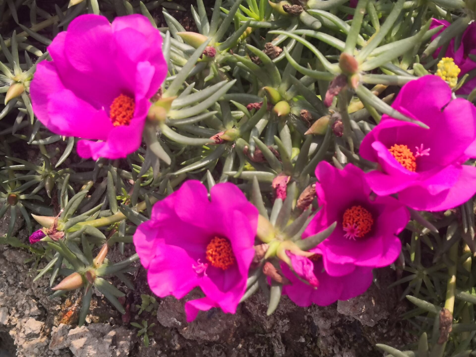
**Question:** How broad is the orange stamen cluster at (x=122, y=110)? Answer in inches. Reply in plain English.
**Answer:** 0.4 inches wide.

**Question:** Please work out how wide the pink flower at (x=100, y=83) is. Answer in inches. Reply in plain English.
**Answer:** It's about 1.7 inches across.

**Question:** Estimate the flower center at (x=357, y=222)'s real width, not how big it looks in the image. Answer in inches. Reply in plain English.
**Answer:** I'd say 0.4 inches.

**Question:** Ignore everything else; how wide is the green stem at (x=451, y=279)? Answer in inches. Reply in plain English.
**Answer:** roughly 0.1 inches

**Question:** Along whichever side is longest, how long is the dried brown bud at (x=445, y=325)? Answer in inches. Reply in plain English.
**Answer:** About 0.5 inches, I think.

